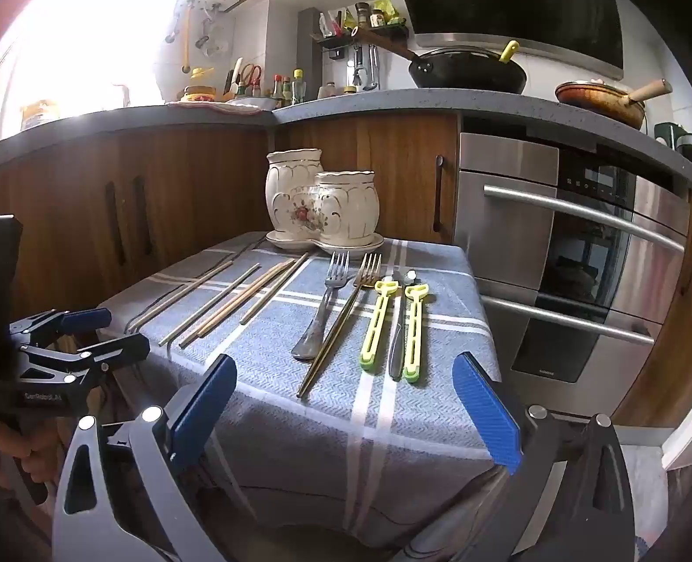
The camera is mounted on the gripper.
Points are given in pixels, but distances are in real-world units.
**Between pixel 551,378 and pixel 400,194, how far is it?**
About 565 millimetres, straight-line.

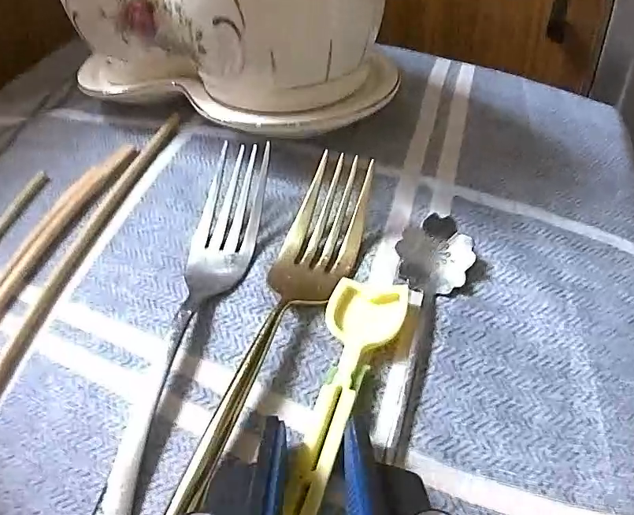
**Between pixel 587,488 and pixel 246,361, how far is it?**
About 108 millimetres, straight-line.

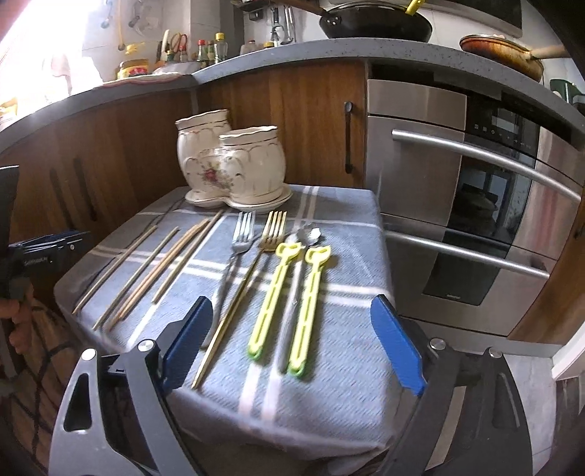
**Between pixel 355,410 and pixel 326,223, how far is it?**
About 221 millimetres, straight-line.

